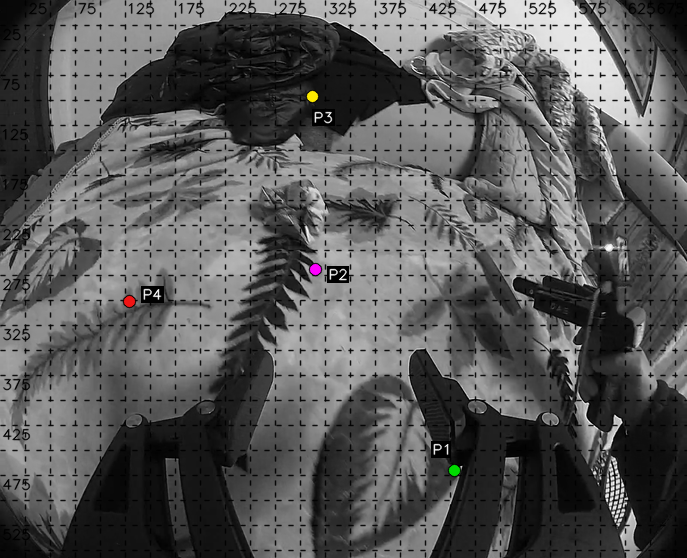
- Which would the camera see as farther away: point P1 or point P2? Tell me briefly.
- Probably point P2.
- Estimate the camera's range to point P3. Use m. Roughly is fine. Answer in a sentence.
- It's roughly 0.43 metres from the lens.
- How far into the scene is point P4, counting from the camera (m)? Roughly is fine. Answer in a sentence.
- It's about 0.16 metres away.
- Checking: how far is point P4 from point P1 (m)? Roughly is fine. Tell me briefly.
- Somewhere around 0.29 metres.
